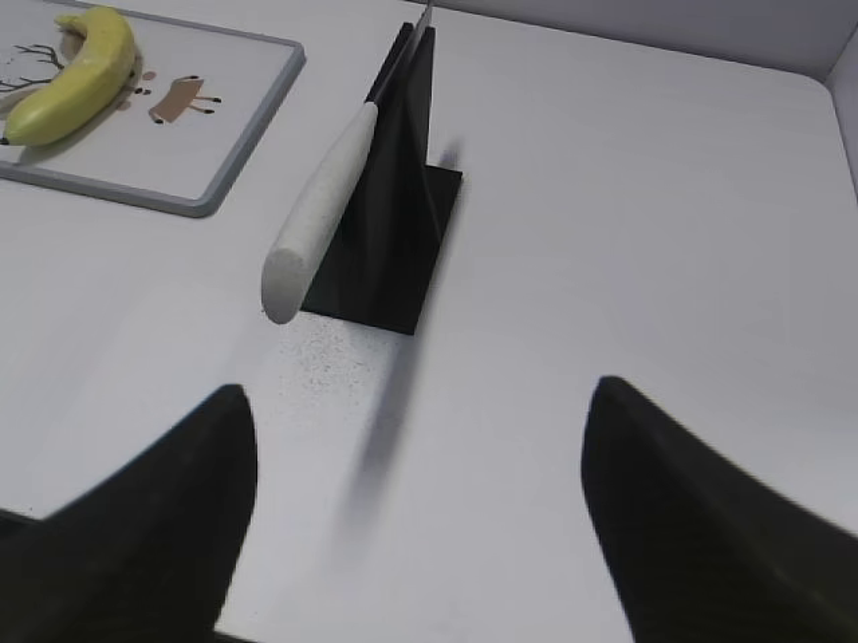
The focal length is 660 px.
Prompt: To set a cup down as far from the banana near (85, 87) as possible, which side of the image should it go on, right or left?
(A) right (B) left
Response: A

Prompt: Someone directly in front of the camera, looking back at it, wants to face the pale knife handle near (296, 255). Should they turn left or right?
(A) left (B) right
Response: B

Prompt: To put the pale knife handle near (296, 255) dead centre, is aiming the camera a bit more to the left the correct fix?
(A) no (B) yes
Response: B

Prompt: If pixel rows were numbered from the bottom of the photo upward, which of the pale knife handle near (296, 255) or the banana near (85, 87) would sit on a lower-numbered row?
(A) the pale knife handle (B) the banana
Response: A

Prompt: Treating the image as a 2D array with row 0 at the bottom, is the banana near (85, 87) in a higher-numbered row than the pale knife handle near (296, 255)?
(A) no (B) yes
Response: B

